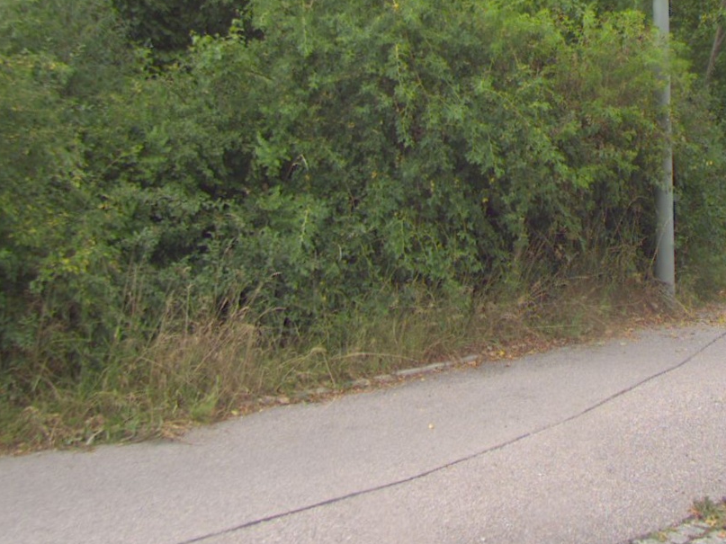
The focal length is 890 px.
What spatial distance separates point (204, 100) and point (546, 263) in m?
2.93

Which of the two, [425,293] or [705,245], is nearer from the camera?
[425,293]

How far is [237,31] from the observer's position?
5844mm

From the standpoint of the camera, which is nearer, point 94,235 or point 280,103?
point 94,235

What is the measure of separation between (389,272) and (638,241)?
2.59m

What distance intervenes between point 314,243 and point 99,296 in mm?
1189

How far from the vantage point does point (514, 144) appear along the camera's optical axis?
603 cm

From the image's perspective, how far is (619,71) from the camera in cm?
743

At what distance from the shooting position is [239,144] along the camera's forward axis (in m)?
6.23

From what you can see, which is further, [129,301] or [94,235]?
[129,301]

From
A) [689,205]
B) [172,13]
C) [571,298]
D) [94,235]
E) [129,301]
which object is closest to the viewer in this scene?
[94,235]

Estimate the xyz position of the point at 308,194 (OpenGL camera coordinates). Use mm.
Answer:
(-343, 476, -5704)

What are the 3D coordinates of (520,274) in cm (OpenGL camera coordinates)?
(127, -2, -716)

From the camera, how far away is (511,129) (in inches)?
233

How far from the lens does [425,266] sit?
6.50 meters

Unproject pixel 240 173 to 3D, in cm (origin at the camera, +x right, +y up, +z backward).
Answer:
(-87, 68, -645)

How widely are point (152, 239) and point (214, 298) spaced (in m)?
0.59

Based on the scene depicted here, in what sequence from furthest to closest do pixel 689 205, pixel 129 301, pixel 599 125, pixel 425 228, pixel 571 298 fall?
pixel 689 205, pixel 571 298, pixel 599 125, pixel 425 228, pixel 129 301

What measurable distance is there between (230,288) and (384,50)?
196cm

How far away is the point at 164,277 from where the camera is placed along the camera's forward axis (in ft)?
17.9

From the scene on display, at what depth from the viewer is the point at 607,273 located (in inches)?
316

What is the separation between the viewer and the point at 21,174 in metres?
4.76

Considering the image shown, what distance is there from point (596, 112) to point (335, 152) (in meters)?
2.18
